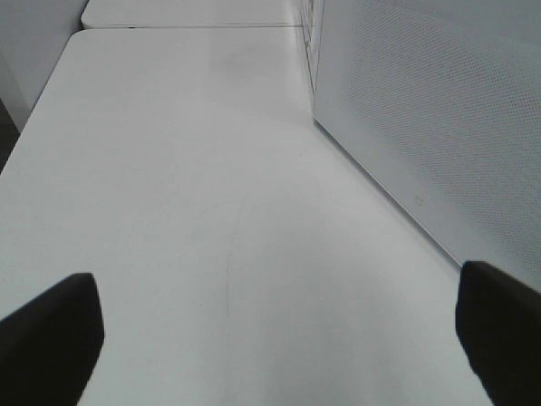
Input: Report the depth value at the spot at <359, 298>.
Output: Approx. 15.4 inches
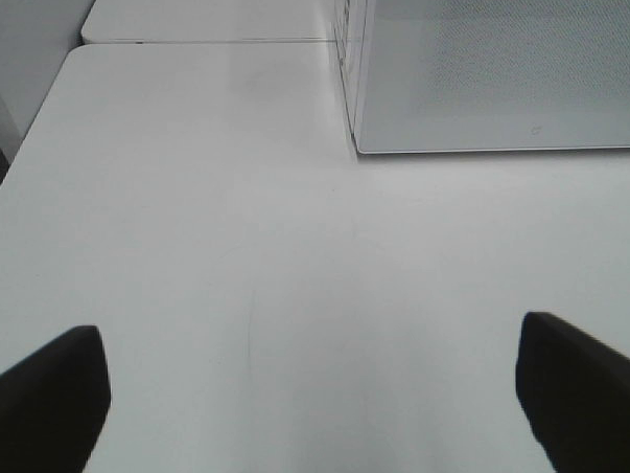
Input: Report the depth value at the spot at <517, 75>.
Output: Approx. 18.3 inches
